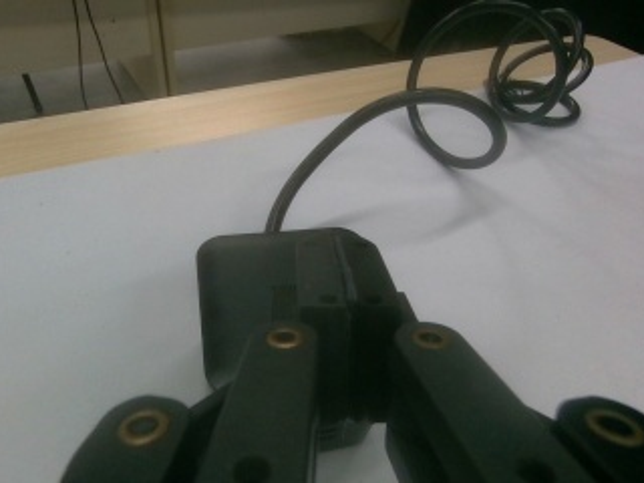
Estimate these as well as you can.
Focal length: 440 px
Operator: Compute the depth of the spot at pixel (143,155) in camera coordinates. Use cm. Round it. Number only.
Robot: 26
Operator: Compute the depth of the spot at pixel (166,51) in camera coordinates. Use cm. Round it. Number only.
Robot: 130
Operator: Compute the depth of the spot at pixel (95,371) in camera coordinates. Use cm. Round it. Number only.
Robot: 17
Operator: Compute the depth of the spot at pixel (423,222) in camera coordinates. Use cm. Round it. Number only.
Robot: 26
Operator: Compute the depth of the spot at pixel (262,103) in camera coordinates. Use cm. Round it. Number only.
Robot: 37
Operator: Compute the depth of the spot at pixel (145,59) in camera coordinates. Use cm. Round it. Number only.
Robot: 133
